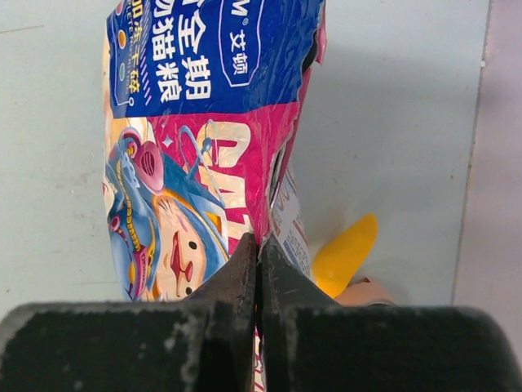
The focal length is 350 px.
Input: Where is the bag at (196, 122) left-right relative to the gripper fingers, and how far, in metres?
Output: It's 0.028 metres to the left.
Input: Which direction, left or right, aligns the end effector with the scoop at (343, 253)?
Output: Hmm, right.
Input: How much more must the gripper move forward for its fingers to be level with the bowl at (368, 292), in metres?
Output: Approximately 0.130 metres.
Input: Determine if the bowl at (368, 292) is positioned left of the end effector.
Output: no
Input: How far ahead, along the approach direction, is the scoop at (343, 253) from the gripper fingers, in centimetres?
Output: Close to 15.3 centimetres.
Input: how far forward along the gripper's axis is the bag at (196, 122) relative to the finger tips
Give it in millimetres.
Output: Roughly 48 millimetres.
